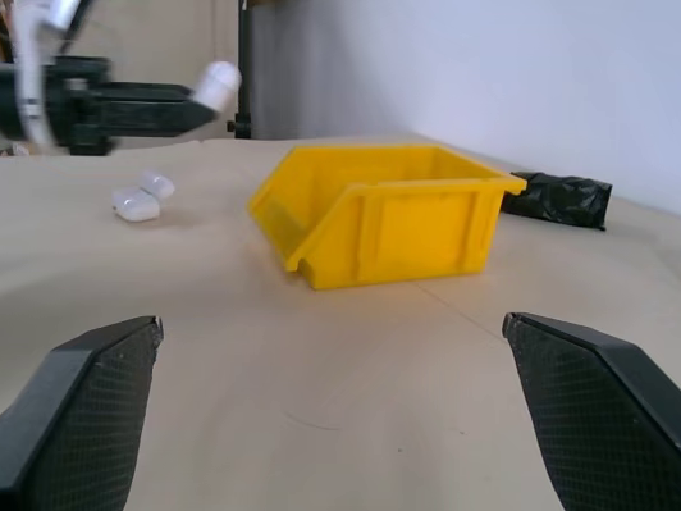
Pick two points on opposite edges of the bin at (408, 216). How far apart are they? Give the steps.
True size ≈ 18.9 cm
Endpoints: (254, 218), (497, 215)
Size in the image = √((497 − 254)² + (218 − 215)²) = 243 px
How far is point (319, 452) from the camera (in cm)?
22.0
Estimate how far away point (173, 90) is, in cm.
31.5
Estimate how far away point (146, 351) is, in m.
0.095
